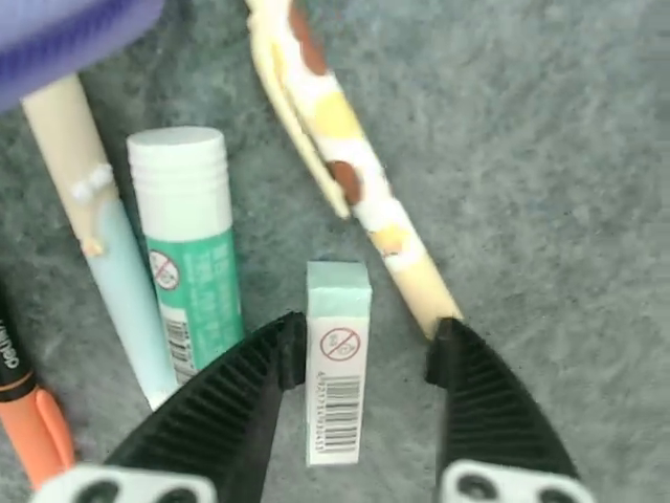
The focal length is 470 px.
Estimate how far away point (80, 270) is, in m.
0.121
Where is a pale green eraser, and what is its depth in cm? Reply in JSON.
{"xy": [337, 367], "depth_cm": 11.9}
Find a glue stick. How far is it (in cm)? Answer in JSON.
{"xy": [187, 252], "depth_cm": 9.8}
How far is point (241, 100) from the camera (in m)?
0.102
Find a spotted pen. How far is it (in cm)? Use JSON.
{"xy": [345, 177], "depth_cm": 10.1}
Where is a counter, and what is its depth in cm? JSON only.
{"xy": [544, 156], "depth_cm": 10.6}
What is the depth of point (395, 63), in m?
0.098
